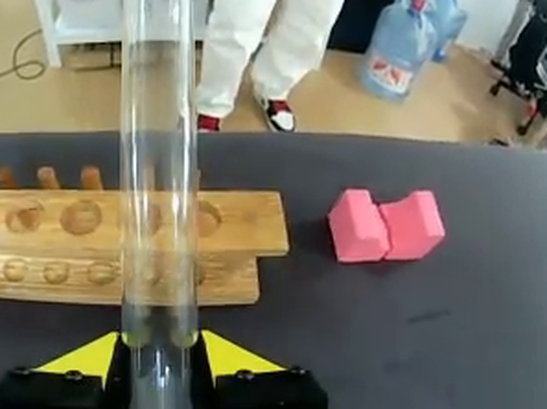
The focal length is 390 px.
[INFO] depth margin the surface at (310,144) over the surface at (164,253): 257 mm
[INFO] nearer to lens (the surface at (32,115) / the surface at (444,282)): the surface at (444,282)
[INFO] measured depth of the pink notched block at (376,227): 282 mm
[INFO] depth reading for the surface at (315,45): 1205 mm
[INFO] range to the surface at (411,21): 1385 mm
